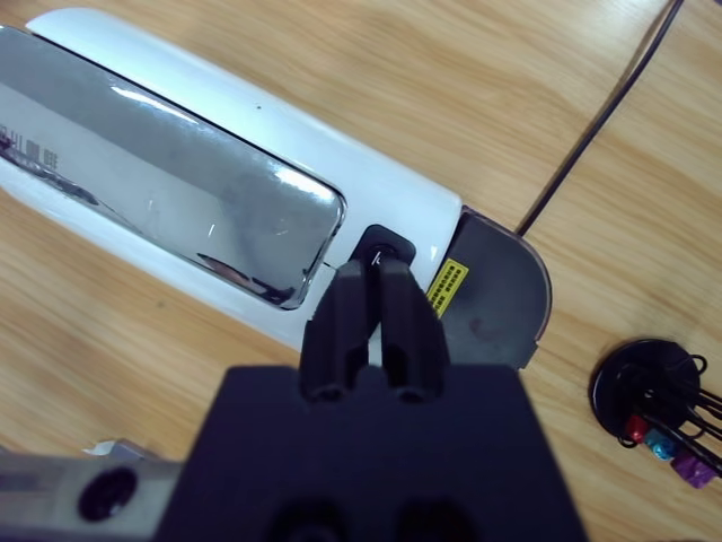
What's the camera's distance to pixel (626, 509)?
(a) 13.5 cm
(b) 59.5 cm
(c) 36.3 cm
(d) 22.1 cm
c
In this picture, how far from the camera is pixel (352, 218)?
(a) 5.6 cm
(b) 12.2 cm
b
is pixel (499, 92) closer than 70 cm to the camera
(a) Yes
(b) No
a
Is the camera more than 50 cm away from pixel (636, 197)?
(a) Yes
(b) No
b
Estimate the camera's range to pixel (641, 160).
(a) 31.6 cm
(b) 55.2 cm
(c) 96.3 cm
a
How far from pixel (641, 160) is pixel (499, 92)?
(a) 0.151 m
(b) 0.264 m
a
